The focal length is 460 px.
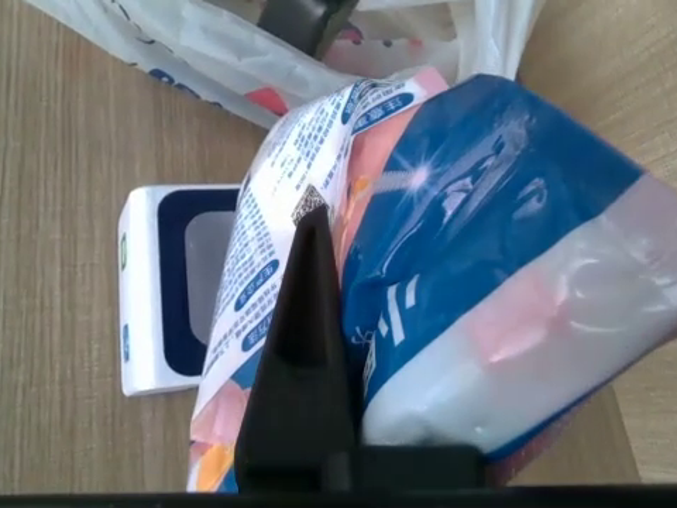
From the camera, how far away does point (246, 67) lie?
9.42 inches

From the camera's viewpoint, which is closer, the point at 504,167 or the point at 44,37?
the point at 504,167

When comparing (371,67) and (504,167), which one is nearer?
(504,167)

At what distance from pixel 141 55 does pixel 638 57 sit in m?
0.34

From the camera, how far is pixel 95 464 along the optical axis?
0.657 ft

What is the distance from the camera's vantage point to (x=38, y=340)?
0.665 ft

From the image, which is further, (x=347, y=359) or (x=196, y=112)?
(x=196, y=112)

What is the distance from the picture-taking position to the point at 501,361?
6.3 centimetres

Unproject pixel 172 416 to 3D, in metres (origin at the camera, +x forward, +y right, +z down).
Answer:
(0.221, -0.082, 0.081)

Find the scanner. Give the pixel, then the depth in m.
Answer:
[167, 305], 0.181 m

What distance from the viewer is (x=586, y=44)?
1.238 feet

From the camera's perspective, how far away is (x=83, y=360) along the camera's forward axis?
209 mm

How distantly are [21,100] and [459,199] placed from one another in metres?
0.25

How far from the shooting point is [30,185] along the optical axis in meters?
0.22

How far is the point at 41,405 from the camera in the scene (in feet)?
0.65

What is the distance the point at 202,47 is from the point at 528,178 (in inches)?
8.37

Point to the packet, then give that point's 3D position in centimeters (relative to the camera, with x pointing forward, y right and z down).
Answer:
(485,268), at (6.4, 2.0, 0.2)

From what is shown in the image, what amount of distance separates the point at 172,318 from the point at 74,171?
0.367ft

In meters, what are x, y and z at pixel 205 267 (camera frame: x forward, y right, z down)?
(0.192, -0.057, 0.006)
